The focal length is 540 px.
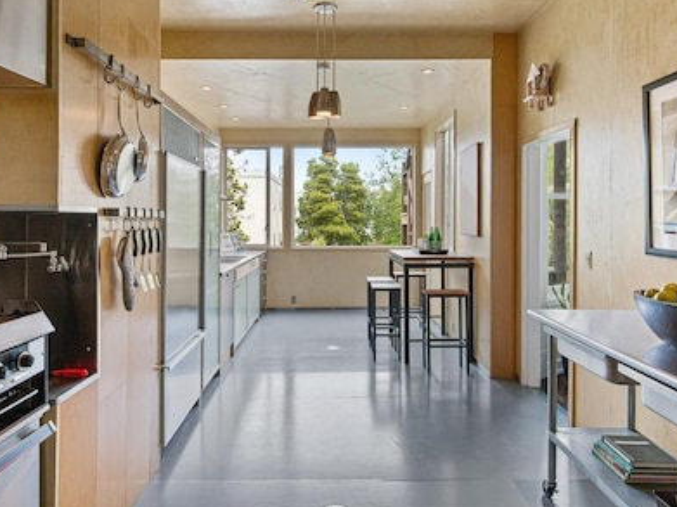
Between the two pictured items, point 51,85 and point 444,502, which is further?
point 444,502

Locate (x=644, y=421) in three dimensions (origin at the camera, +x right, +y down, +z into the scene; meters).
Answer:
(1.54, 0.84, 2.76)

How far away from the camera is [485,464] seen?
311cm

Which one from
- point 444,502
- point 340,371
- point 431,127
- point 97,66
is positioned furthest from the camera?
point 431,127

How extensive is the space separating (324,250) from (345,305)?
0.93 meters

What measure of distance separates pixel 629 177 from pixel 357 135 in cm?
580

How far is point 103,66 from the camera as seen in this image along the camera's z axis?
2.15 m

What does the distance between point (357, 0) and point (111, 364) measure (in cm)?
303

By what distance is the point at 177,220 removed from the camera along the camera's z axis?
3.21 m

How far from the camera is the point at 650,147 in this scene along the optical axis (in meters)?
2.65

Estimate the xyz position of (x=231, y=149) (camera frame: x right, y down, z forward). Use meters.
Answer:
(-1.69, -1.65, 8.38)

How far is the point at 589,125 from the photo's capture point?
3.31 meters

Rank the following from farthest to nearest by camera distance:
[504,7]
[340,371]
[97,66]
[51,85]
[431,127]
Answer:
[431,127] > [340,371] > [504,7] > [97,66] > [51,85]

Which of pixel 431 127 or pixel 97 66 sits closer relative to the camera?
pixel 97 66

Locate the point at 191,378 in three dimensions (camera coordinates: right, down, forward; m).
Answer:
(-0.99, 0.84, 3.68)

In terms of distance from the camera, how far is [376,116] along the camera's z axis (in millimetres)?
7393

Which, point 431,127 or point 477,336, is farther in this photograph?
point 431,127

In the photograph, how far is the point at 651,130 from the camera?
263 centimetres

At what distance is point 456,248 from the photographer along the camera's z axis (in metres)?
6.06

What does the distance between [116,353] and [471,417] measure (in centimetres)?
251

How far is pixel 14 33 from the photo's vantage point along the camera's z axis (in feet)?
5.26

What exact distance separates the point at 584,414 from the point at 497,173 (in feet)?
6.74

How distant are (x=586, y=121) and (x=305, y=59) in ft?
7.88
